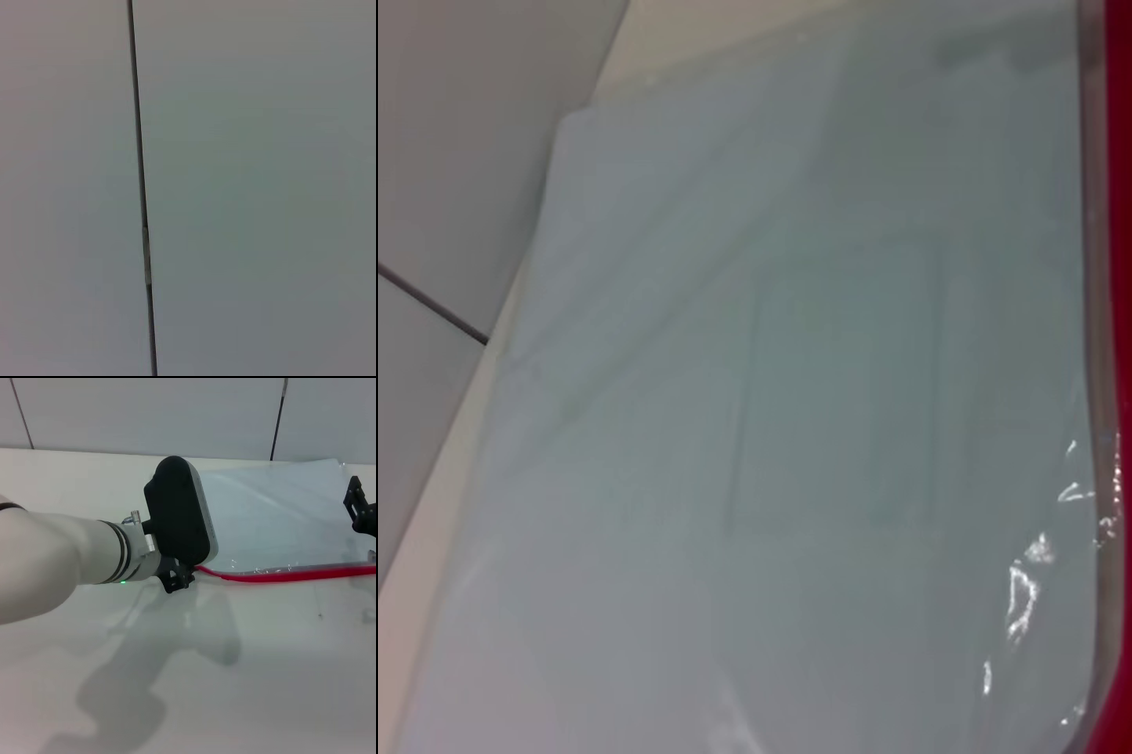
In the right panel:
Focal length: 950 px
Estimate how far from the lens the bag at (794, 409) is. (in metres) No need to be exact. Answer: The depth is 0.29 m.
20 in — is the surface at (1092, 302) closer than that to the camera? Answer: yes
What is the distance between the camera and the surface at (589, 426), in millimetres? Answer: I'd estimate 336 mm.
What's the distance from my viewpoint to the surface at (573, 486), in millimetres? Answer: Its depth is about 327 mm.
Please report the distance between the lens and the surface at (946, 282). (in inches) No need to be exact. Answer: Maybe 11 in.
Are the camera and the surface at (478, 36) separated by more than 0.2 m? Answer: yes
